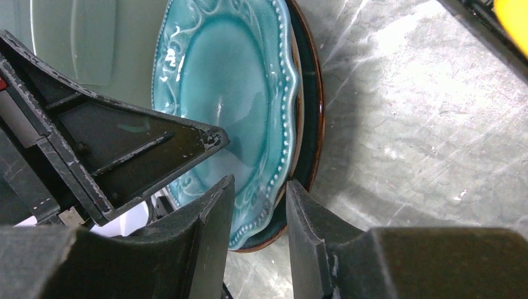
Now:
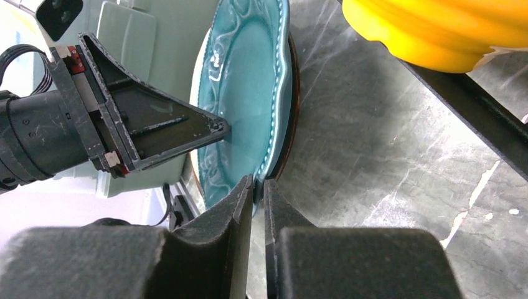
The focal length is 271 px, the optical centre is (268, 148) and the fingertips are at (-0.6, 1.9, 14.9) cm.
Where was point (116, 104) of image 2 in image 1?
[65, 136]
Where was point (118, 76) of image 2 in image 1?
[63, 91]
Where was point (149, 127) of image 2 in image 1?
[120, 159]
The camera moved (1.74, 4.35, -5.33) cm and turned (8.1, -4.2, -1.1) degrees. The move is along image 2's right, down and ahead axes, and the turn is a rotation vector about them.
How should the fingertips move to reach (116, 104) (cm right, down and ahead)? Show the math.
Match in image 1: (65, 136)
Lens distortion: small
Without the rotation = (65, 136) rotated by (-8.1, 4.2, 1.1) degrees = (94, 171)
Disparity in y = 171 - 104 = 67 px
Pixels from centre = 171 - 148 = 23 px
Depth = (focal length × move down - pixels from centre × move ahead) / disparity = (271 × 4.35 - 23 × (-5.33)) / 67 = (1178.85 - (-122.59)) / 67 = 1301.44 / 67 = 19.4 cm
Right of the camera = (x - centre x) × depth / focal length = (116 - 268) × 19.4 / 271 = -10.9 cm
Down from the camera = (y - centre y) × depth / focal length = (104 - 148) × 19.4 / 271 = -3.1 cm
From the fingertips = (right, down, depth) - fingertips = (-10.9, -3.1, 19.4) - (-0.6, 1.9, 14.9) = (-10.3, -5.0, 4.5) cm
Between the fingers? no
